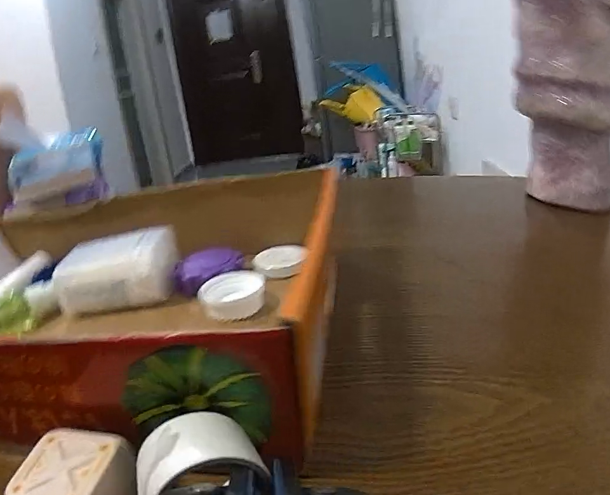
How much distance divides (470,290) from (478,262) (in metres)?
0.047

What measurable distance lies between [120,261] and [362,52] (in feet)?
9.345

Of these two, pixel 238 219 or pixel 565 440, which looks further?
pixel 238 219

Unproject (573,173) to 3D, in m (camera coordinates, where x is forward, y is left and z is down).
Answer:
(0.449, -0.287, -0.094)

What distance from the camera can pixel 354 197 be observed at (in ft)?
1.739

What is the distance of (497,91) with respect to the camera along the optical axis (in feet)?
4.150

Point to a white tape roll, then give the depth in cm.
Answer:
(197, 444), 12.3 cm

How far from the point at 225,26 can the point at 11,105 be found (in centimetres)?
435.1

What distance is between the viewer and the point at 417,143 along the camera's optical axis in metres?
1.903

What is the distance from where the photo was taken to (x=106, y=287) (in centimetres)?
31.3

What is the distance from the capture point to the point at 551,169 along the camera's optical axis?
0.466 meters

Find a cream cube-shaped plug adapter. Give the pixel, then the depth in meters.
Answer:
[70, 473], 0.139 meters

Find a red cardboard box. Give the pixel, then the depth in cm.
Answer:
(19,381), 16.6 cm

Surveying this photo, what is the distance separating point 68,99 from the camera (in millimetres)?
2574

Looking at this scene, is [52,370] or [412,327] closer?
[52,370]

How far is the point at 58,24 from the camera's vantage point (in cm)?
244.1

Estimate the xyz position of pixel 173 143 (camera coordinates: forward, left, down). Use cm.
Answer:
(448.7, 125.7, -107.0)

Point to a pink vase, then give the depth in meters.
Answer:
(572, 101), 0.413 meters

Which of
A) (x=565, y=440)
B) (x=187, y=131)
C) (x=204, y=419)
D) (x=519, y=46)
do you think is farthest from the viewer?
(x=187, y=131)

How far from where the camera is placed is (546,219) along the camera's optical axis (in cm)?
43.4

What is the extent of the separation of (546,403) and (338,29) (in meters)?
2.967
